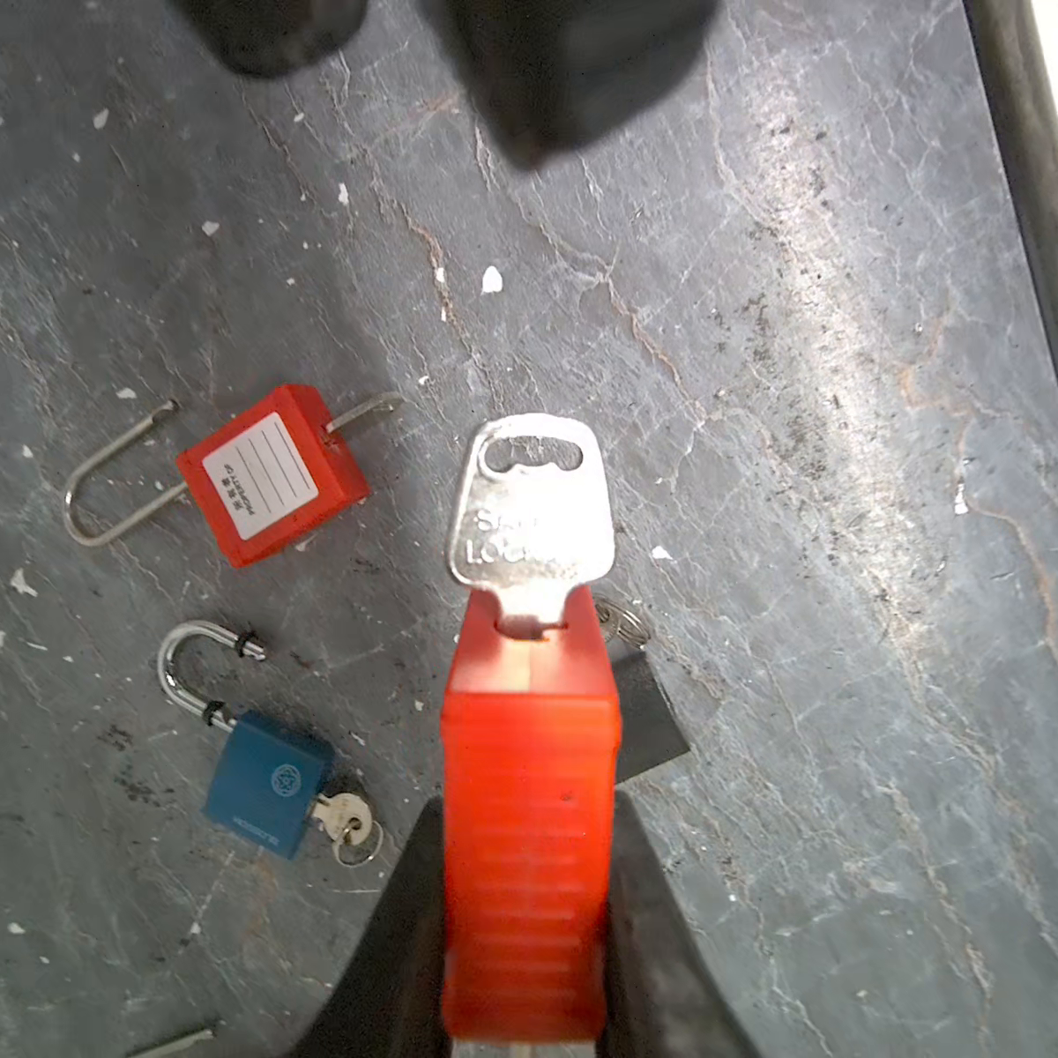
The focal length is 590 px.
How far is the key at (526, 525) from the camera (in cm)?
8.1
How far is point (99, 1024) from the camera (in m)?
0.24
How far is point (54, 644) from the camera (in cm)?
22.2
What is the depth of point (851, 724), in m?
0.19
